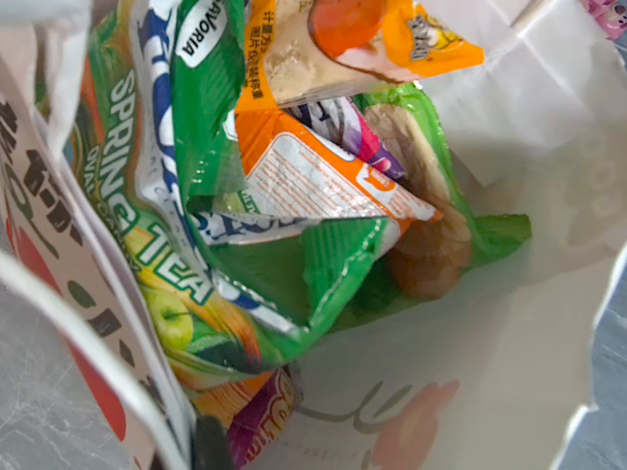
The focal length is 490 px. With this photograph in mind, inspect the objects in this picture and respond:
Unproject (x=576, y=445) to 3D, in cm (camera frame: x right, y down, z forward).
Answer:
(19.2, 14.7, 46.0)

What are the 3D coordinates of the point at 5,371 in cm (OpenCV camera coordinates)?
(-20.0, 8.5, 29.3)

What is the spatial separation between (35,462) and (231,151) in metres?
0.26

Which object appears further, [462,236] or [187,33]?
[462,236]

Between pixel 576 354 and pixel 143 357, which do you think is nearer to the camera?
pixel 143 357

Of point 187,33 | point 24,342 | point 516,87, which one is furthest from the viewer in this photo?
point 24,342

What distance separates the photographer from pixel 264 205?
0.16 m

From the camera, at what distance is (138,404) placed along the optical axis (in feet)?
0.26

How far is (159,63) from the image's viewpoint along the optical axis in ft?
0.38

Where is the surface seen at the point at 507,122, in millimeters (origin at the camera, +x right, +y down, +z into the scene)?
(64, -38, 187)

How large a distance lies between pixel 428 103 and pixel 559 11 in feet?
0.15

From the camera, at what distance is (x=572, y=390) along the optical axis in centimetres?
13.6

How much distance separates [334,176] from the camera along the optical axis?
170mm

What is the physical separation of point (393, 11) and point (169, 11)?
0.06 metres

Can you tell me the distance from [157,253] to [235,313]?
29mm

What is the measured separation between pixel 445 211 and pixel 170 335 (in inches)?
4.27

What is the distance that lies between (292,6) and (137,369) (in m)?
0.11

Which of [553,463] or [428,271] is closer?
[553,463]

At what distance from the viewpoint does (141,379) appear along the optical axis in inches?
3.55

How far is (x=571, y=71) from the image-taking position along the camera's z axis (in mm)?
169

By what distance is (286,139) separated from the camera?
16.4 centimetres

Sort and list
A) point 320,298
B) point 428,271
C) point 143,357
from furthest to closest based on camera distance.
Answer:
point 428,271 > point 320,298 > point 143,357

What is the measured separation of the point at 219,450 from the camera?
86 mm
